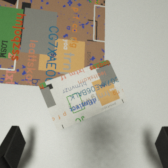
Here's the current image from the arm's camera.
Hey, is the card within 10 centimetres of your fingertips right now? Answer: yes
